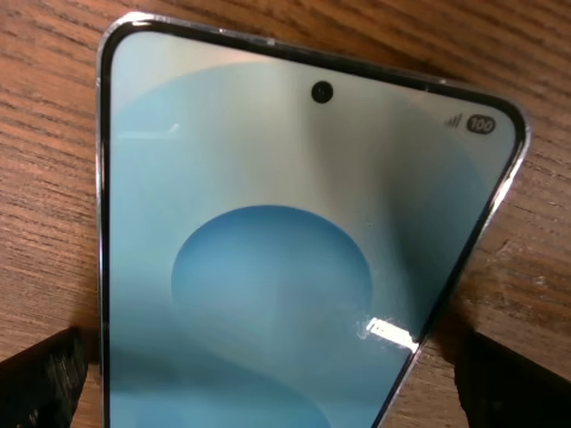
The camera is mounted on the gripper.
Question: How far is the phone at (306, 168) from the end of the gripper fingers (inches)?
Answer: Around 1.9 in, I'd say.

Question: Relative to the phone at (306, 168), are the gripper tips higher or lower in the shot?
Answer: The gripper tips are lower in the shot.

